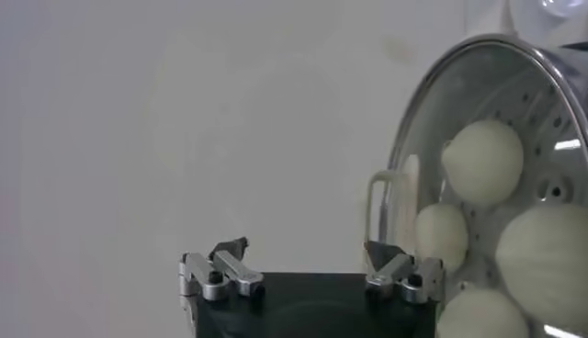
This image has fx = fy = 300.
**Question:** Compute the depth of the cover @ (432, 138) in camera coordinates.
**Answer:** In this image, the depth of the cover @ (432, 138) is roughly 0.338 m.

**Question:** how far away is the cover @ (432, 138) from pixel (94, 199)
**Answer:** Going straight from pixel (94, 199) to the cover @ (432, 138) covers 0.613 m.

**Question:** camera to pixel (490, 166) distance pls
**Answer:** The distance between the lens and pixel (490, 166) is 0.263 m.

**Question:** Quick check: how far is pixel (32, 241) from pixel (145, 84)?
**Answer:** The distance of pixel (32, 241) from pixel (145, 84) is about 0.376 m.

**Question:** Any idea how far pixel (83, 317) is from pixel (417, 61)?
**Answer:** The segment joining pixel (83, 317) and pixel (417, 61) has a length of 0.831 m.

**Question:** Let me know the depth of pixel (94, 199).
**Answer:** Measured from the camera, pixel (94, 199) is 0.590 m away.

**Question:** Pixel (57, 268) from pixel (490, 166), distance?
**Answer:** distance from pixel (57, 268) to pixel (490, 166) is roughly 0.735 m

